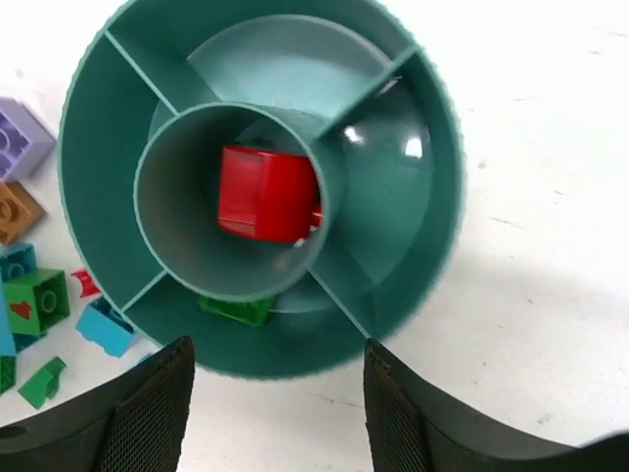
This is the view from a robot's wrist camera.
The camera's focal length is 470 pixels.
[request] Would the gripper still be short of the purple brick located at (9, 139) after advancing 30 cm in the direction it points?
a) Yes
b) No
[reply] b)
[request] Determine the axial distance between the fingertips and the small teal plastic brick located at (102, 326).
a) 8 cm
b) 15 cm
[reply] a)
[request] how far is the hand from the orange brick located at (5, 208) at the finger tips
a) 23 cm
b) 13 cm
[reply] a)
[request] Looking down from my wrist, is the small teal plastic brick located at (102, 326) off to my left?
a) No
b) Yes
[reply] b)
